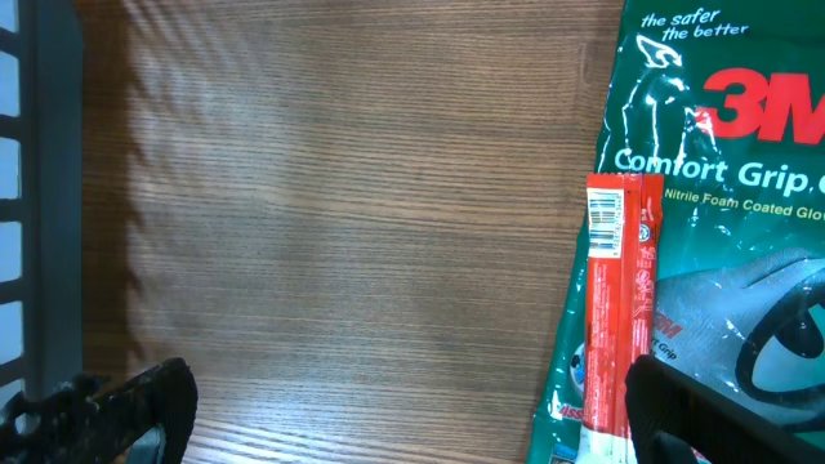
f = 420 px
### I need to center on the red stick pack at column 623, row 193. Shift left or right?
right

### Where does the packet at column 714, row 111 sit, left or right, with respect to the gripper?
right

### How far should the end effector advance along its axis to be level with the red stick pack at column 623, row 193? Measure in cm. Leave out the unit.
10.9

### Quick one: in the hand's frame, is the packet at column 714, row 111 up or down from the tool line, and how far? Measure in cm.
up: 4.0

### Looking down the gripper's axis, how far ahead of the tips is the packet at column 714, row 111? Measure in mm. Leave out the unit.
115

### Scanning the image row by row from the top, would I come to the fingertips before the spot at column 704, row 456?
yes

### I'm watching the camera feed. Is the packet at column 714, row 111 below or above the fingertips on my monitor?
above

